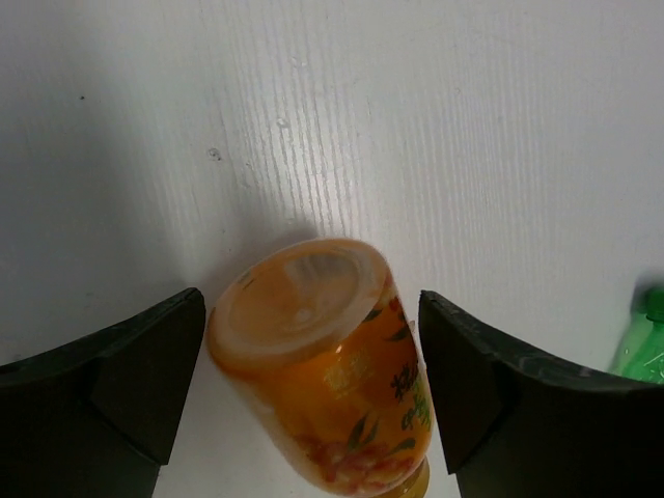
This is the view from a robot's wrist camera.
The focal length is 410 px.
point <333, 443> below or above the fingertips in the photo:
Below
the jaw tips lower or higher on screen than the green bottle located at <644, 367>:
Higher
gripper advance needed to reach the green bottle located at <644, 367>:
0.7 inches
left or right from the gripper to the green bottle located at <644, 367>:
Right
